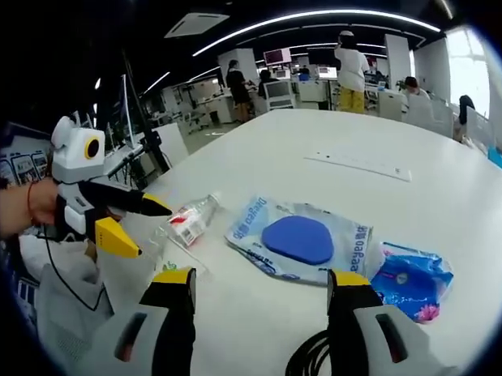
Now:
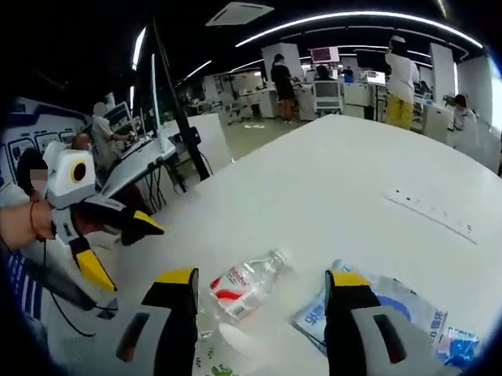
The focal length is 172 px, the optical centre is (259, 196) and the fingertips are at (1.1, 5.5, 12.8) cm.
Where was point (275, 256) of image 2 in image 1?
[211, 198]
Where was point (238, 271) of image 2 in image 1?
[185, 207]
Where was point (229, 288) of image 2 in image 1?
[179, 216]
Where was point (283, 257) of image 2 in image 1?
[217, 199]
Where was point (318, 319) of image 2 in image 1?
[244, 236]
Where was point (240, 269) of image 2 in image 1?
[187, 206]
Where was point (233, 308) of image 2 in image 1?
[182, 229]
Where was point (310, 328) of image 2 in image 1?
[238, 242]
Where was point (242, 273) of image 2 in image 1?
[188, 208]
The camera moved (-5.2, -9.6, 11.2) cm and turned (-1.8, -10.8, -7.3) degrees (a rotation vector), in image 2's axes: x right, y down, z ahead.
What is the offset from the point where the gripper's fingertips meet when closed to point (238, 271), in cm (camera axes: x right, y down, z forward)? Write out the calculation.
In image 1: (185, 207)
Lens distortion: too large to triangulate
Depth by eye ≈ 19.4 cm
Right of the camera ≈ -2.6 cm
Down from the camera ≈ 9.3 cm
Offset = (right, down, depth) − fingertips = (-2.6, 9.3, 19.4) − (1.1, 5.5, 12.8) = (-3.7, 3.8, 6.6) cm
Is that point where the fingertips would close? no
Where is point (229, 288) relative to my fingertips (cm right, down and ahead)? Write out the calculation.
In image 1: (179, 216)
Lens distortion: too large to triangulate
Depth by eye ≈ 17.6 cm
Right of the camera ≈ -3.4 cm
Down from the camera ≈ 10.7 cm
Offset = (right, down, depth) − fingertips = (-3.4, 10.7, 17.6) − (1.1, 5.5, 12.8) = (-4.5, 5.2, 4.8) cm
Is that point where the fingertips would close? no
